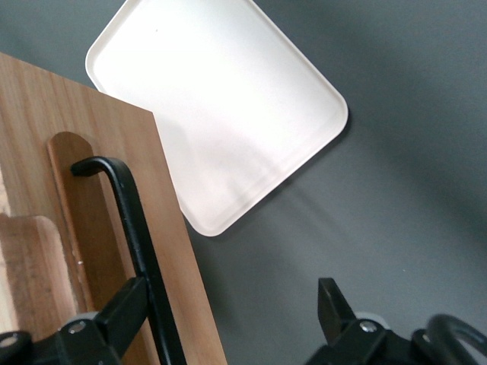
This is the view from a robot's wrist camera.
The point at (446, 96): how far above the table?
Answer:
approx. 0.0 in
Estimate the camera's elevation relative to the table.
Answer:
approx. 15.5 in
